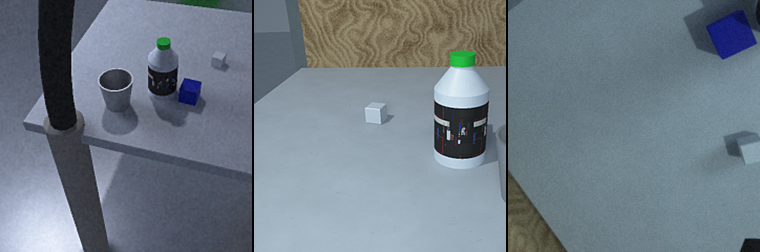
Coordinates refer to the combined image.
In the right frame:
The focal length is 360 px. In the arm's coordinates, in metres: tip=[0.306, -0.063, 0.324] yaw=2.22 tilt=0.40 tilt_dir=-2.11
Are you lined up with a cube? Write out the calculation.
Cube: pixel (731, 34)
Where the gripper would land: (658, 71)
Gap right in the picture: about 0.082 m
Gap up in the picture: about 0.051 m
Picture right, in the arm's axes = (cos(yaw), sin(yaw)) = (cos(2.22), sin(2.22)) = (-0.605, 0.797)
Picture up, in the arm's axes = (-sin(yaw), cos(yaw)) = (-0.797, -0.605)
Move = gap right * picture right + gap up * picture up = 0.082 * (-0.605, 0.797) + 0.051 * (-0.797, -0.605) = (-0.090, 0.034) m
Target = tip + move = (0.306, -0.063) + (-0.090, 0.034) = (0.216, -0.029) m
Length of the move = sqrt((-0.090)^2 + 0.034^2) = 0.096 m
Lined up (within 0.02 m)? 0.096 >= 0.02, so no
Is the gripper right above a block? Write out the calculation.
Block: pixel (751, 149)
Where the gripper would land: (658, 71)
Gap right in the picture: about 0.122 m
Gap up in the picture: about -0.091 m
Picture right, in the arm's axes = (cos(yaw), sin(yaw)) = (cos(2.22), sin(2.22)) = (-0.605, 0.797)
Picture up, in the arm's axes = (-sin(yaw), cos(yaw)) = (-0.797, -0.605)
Move = gap right * picture right + gap up * picture up = 0.122 * (-0.605, 0.797) + (-0.091) * (-0.797, -0.605) = (-0.001, 0.152) m
Target = tip + move = (0.306, -0.063) + (-0.001, 0.152) = (0.305, 0.089) m
Length of the move = sqrt((-0.001)^2 + 0.152^2) = 0.152 m
Lined up (within 0.02 m)? 0.152 >= 0.02, so no
